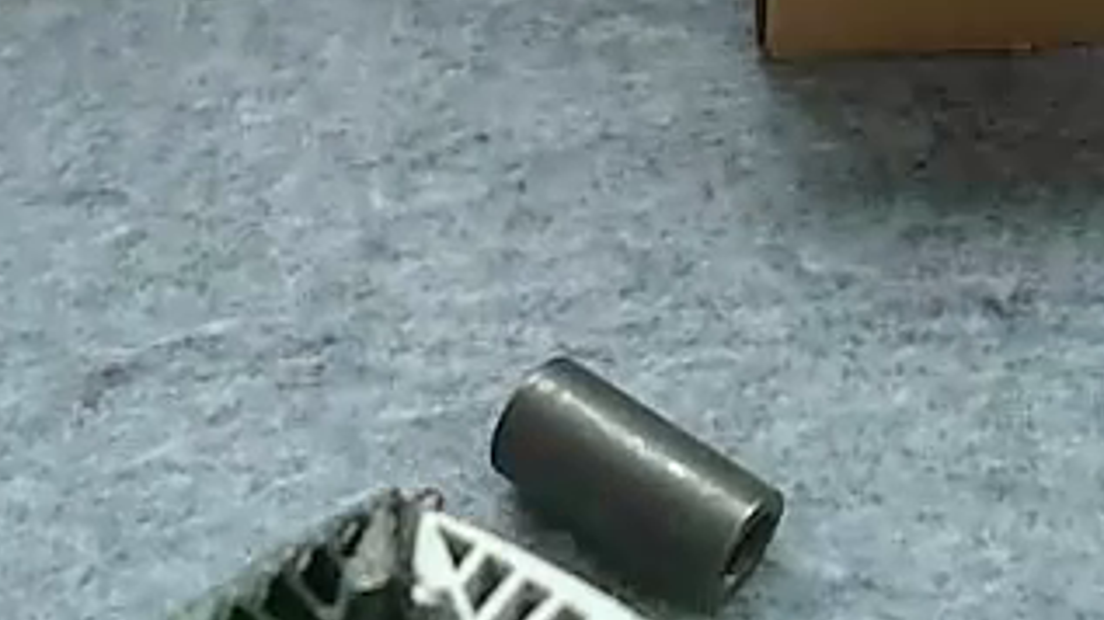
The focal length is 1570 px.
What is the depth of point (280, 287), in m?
0.23
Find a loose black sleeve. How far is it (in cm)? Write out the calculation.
Pixel: (639, 485)
Edges: (504, 411), (753, 571)
Apparent span = sqrt((753 - 504)**2 + (571 - 411)**2) = 296 px
True span ~ 3.7 cm
Depth = focal length * true span / apparent span = 1570 * 3.7 / 296 = 19.6 cm
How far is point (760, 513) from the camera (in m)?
0.19
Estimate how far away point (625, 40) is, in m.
0.25
